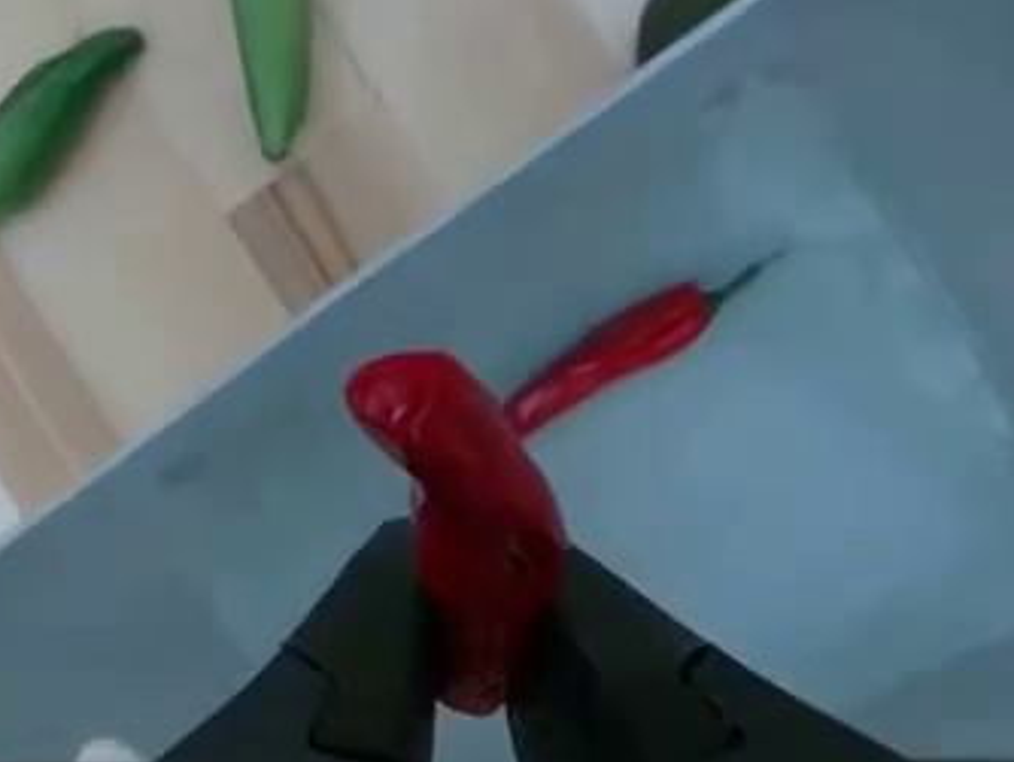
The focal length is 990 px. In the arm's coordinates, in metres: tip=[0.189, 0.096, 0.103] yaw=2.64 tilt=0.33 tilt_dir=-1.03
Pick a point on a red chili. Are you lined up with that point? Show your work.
Red chili: at (456, 496)
Spot straight below the gripper: (560, 401)
Error right in the image: about 0.003 m
Error up in the image: about 0.014 m (as if seen from straight overhead; perspective puts the point's pixel below the landing spot)
Image right, in the arm's axes = (cos(yaw), sin(yaw)) = (cos(2.64), sin(2.64)) = (-0.877, 0.481)
Image up, in the arm's axes = (-sin(yaw), cos(yaw)) = (-0.481, -0.877)
Move = error right * image right + error up * image up = 0.003 * (-0.877, 0.481) + 0.014 * (-0.481, -0.877) = (-0.009, -0.011) m
Target = tip + move = (0.189, 0.096) + (-0.009, -0.011) = (0.180, 0.085) m
Distance to move = sqrt((-0.009)^2 + (-0.011)^2) = 0.014 m
Lined up (within 0.02 m)? 0.014 < 0.02, so yes
